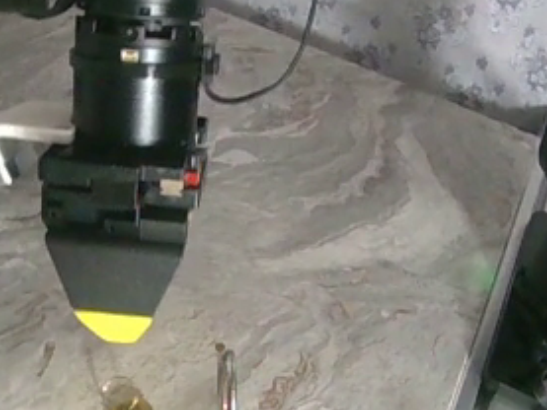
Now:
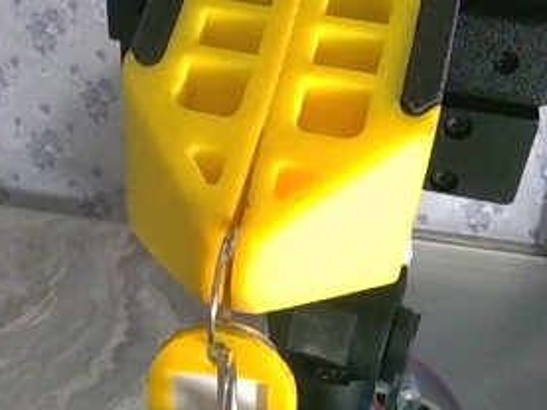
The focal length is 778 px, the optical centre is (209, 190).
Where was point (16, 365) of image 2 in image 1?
[270, 166]
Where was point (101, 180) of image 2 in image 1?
[377, 32]
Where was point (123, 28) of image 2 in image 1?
moved
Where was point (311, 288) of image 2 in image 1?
moved
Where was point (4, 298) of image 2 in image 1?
[267, 108]
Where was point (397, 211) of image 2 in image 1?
moved
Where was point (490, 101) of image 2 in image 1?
moved
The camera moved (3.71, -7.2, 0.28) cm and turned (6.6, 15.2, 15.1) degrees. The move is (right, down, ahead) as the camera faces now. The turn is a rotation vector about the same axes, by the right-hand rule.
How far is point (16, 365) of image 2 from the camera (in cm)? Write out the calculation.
Same point in image 1: (270, 166)
Lens distortion: small
Corrected for the turn = (270, 166) rotated by (-6.6, -15.2, -15.1) degrees = (67, 268)
Disparity in y = 268 - 365 = -97 px
Pixels from centre = 268 - 190 = 78 px
Depth = (focal length · move down - pixels from centre · move ahead) / disparity = (778 · (-7.2) - 78 · 0.28) / (-97) = (-5601.6 - 21.84) / (-97) = -5623.44 / (-97) = 58.0 cm
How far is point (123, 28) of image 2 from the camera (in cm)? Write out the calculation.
Same point in image 1: it moved, so can't triangulate
Depth by eye ≈ 18.2 cm
